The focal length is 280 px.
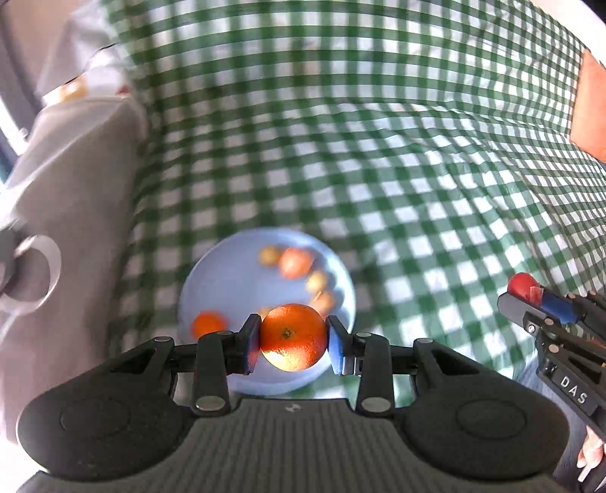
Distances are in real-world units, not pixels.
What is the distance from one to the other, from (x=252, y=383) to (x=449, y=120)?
2.108 ft

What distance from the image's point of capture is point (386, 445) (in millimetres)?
46

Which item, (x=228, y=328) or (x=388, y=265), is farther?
(x=388, y=265)

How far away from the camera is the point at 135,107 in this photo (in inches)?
14.28

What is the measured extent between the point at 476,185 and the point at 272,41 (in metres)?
0.48

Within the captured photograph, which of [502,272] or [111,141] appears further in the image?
[502,272]

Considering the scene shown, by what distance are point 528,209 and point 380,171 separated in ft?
1.08

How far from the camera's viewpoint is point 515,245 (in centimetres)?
36.3

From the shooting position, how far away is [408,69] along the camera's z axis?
1.659 ft

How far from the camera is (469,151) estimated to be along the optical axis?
48.4 cm

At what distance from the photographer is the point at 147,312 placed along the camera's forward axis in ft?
1.01

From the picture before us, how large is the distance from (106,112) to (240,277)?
0.32 metres

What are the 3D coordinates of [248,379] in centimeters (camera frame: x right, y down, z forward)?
(-4.8, 12.9, 26.6)

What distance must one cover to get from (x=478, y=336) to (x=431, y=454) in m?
0.34

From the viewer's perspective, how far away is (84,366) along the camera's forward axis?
19.5cm

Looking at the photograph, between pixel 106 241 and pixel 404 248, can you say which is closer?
pixel 106 241

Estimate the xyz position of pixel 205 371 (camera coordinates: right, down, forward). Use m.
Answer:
(-0.026, 0.034, 0.074)

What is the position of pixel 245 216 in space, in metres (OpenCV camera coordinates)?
(-0.069, -0.051, 0.391)

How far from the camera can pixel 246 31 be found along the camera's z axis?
40.9cm

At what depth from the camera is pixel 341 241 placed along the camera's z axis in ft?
1.23

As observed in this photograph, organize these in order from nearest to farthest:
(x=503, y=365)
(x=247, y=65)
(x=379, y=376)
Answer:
1. (x=379, y=376)
2. (x=503, y=365)
3. (x=247, y=65)

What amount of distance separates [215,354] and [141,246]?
33.6 cm

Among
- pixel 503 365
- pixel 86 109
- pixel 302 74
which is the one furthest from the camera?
pixel 302 74
